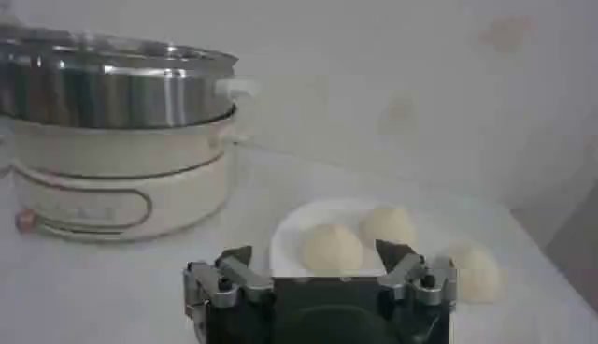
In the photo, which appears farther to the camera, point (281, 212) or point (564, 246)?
point (564, 246)

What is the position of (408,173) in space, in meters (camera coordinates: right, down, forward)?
(0.241, -0.007, 0.683)

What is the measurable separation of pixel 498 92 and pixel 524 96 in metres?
0.05

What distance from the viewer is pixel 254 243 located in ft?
1.40

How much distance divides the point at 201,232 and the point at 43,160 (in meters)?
0.20

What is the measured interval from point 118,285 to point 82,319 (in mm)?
46

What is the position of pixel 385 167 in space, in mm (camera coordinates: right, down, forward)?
(191, -19, 690)

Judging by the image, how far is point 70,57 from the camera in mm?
281

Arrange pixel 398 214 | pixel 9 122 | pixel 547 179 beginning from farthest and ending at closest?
pixel 547 179, pixel 398 214, pixel 9 122

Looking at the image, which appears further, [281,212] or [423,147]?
[423,147]

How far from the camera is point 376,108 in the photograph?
0.65m

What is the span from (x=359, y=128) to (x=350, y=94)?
0.246 ft

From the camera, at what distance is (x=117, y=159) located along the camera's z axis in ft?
1.07

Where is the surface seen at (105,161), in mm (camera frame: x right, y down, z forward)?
(-209, -16, 323)

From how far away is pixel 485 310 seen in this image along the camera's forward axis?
0.34m

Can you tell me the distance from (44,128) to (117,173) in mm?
77

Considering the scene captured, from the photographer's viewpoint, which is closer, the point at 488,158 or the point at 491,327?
the point at 491,327

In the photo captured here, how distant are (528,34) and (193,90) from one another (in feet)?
1.93

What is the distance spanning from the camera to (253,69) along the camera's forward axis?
0.68m

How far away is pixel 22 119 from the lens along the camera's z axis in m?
0.30

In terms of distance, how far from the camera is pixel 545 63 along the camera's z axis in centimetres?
55.4

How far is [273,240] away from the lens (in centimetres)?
39.1

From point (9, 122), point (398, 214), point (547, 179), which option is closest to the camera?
point (9, 122)
